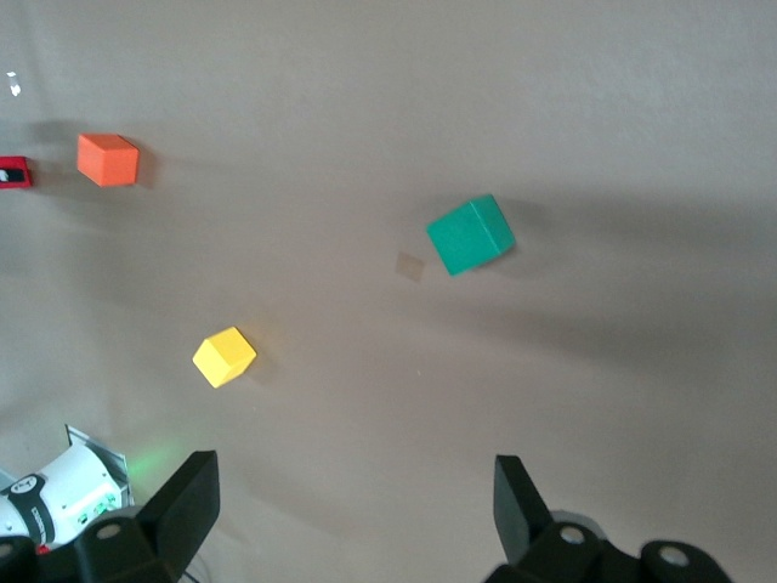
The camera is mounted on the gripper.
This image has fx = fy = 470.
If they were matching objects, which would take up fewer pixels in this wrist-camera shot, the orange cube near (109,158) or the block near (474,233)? the orange cube
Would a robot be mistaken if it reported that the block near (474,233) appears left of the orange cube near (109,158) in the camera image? yes
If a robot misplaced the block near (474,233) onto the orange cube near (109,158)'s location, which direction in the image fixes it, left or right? right
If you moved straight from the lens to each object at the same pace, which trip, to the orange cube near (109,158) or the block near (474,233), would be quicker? the block
